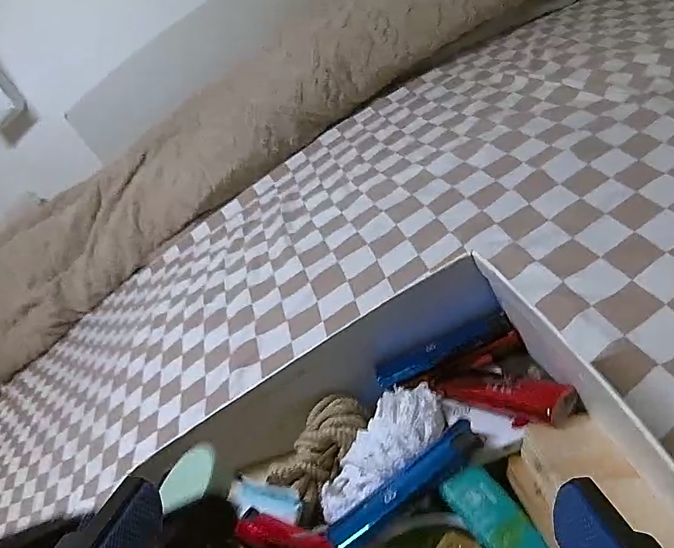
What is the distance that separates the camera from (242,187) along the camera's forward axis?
0.96m

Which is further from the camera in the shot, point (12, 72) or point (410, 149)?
point (12, 72)

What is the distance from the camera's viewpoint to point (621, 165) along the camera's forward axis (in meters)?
0.39

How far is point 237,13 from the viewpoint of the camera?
1072mm

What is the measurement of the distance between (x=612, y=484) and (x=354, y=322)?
156 mm

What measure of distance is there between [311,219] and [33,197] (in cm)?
93.7

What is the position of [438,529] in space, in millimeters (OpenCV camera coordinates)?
(43, 107, 178)

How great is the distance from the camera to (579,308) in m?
0.31

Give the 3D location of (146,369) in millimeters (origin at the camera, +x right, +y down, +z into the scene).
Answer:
(-270, 127, 629)

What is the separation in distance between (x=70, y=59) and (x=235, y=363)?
1.04 meters

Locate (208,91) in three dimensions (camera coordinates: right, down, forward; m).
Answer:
(-0.297, -0.430, 1.034)

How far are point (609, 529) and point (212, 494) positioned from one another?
0.445 ft

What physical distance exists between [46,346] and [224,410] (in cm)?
97.5

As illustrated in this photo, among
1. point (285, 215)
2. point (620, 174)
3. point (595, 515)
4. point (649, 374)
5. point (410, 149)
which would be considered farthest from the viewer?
point (285, 215)

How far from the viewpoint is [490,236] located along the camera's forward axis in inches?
16.91

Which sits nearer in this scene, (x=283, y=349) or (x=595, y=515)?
(x=595, y=515)

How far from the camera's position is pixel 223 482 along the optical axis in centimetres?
16.9

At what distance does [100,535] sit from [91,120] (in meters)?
1.30

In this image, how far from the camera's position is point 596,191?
0.39 meters

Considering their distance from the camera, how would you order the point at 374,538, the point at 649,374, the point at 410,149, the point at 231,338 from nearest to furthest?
the point at 374,538 → the point at 649,374 → the point at 231,338 → the point at 410,149

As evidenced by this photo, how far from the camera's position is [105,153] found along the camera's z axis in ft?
3.84

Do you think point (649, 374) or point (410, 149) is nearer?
point (649, 374)

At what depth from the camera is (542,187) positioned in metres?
0.44
